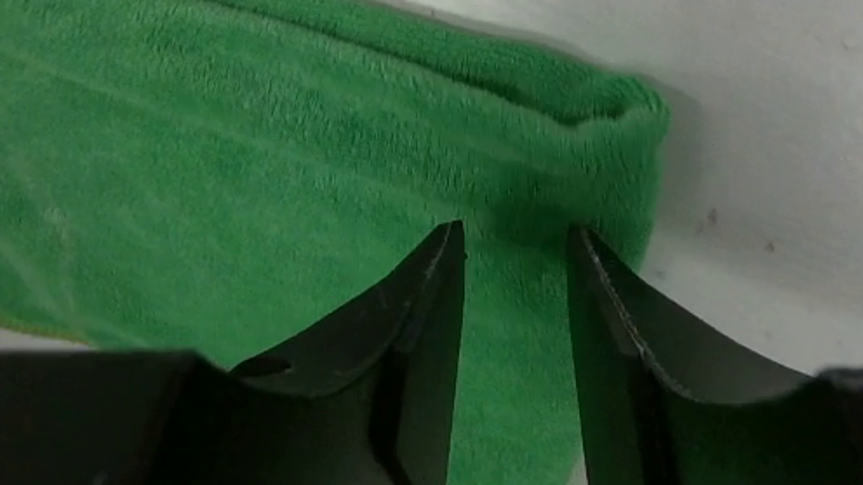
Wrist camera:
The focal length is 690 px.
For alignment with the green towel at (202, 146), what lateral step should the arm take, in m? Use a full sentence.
Measured left/right from the fingertips, the green towel at (202, 146) sits 0.085 m left.
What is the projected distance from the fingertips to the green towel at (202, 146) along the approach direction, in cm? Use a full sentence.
The gripper's remaining advance to be level with the green towel at (202, 146) is 3.8 cm.
